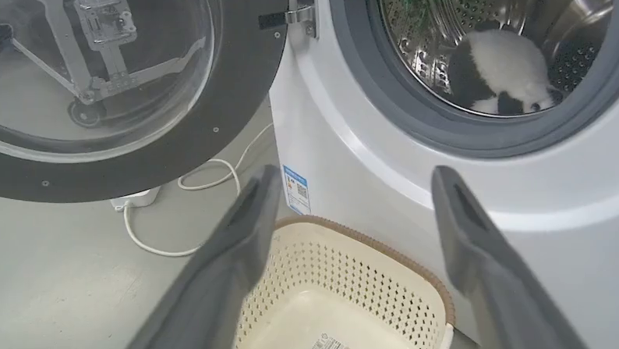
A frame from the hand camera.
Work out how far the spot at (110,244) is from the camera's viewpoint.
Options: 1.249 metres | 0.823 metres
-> 0.823 metres
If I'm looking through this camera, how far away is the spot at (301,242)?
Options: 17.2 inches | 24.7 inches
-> 24.7 inches
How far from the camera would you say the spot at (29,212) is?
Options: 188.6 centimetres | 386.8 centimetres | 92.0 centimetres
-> 92.0 centimetres
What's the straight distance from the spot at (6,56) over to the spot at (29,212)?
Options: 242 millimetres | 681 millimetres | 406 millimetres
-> 681 millimetres
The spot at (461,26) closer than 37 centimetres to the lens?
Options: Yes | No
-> No
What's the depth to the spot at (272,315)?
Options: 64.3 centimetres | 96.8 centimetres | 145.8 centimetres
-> 64.3 centimetres
